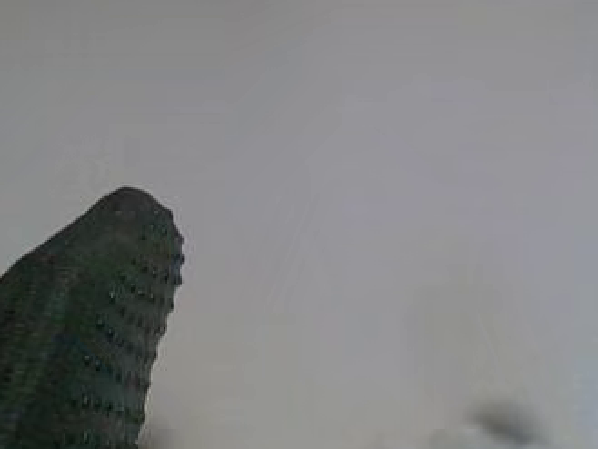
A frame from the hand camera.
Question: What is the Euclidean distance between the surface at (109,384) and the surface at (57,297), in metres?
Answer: 0.013

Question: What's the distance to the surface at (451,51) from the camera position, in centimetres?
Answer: 31.7

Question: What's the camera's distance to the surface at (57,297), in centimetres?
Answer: 7.2

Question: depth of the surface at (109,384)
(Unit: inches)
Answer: 3.1

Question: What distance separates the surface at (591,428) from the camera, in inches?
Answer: 5.8

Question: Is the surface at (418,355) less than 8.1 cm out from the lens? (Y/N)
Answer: N

